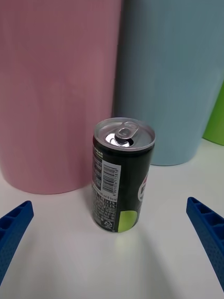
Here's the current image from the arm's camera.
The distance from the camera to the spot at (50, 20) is 14.8 centimeters.
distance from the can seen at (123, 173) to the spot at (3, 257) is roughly 9.5 centimeters
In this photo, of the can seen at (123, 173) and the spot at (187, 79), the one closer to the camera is the can seen at (123, 173).
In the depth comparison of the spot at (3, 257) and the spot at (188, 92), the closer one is the spot at (3, 257).
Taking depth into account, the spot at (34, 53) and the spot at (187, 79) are 16.4 centimeters apart.
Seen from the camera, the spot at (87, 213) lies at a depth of 23.0 centimeters.
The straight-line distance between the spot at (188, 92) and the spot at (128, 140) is 12.4 centimeters.
